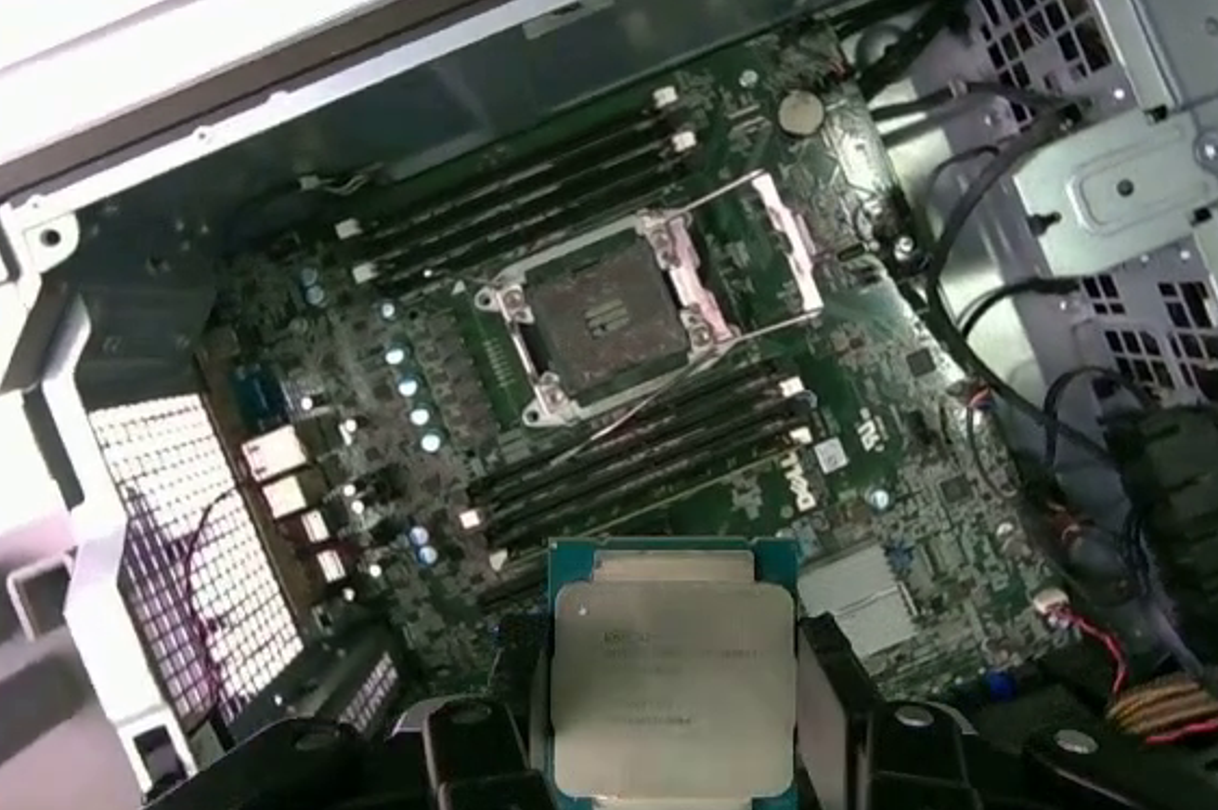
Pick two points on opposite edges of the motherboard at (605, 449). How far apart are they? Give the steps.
True span ≈ 29.0 cm
Opposite edges: (299, 557), (929, 336)
Span in the image = √((929 − 299)² + (557 − 336)²) = 668 px
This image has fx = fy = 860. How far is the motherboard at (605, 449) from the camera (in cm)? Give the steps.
Distance from the camera = focal length × true span / span in the image = 860 × 29.0 / 668 = 37.3 cm
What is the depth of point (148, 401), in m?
0.306
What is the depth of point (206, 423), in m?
0.341
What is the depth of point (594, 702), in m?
0.150
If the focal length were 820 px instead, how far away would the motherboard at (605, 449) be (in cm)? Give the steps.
Distance from the camera = focal length × true span / span in the image = 820 × 29.0 / 668 = 35.6 cm
